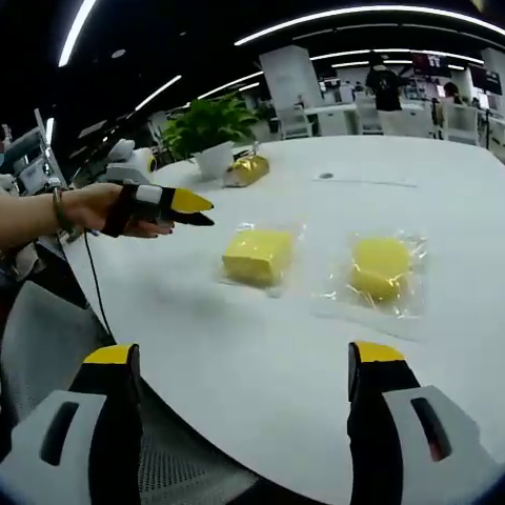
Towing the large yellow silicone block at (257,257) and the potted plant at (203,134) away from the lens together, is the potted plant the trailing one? no
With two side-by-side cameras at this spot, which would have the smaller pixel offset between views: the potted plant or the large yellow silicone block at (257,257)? the potted plant
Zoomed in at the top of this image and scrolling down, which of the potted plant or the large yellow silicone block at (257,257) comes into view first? the potted plant
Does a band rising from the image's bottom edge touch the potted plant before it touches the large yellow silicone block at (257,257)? no
